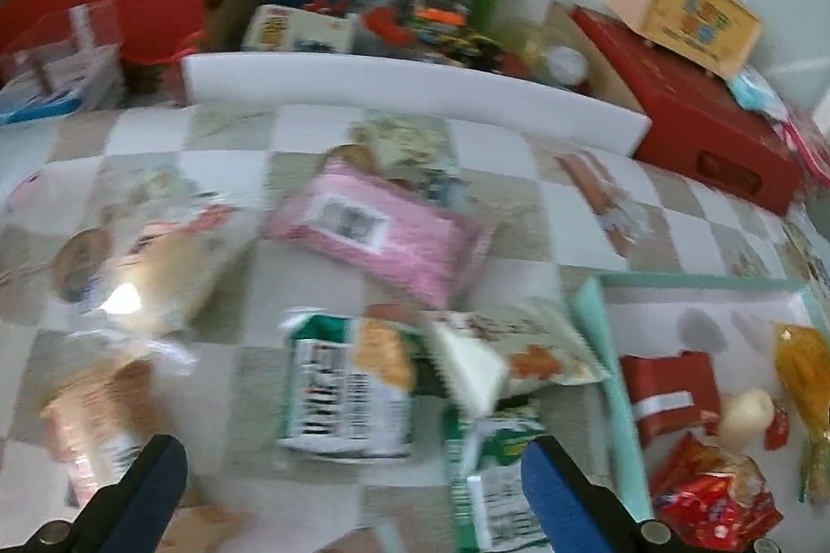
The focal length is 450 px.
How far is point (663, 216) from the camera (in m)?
0.291
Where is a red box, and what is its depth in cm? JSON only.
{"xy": [701, 135], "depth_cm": 35.9}
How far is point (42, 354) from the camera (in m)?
0.205
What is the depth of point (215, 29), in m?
0.344
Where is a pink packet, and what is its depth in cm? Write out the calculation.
Position in the image: (351, 217)
Opposite edges: (295, 195), (476, 271)
Span in the image = √((476 − 295)² + (271 − 195)²) = 196 px
True span ≈ 10.6 cm
Depth = focal length × true span ÷ span in the image = 450 × 10.6 ÷ 196 = 24.3 cm
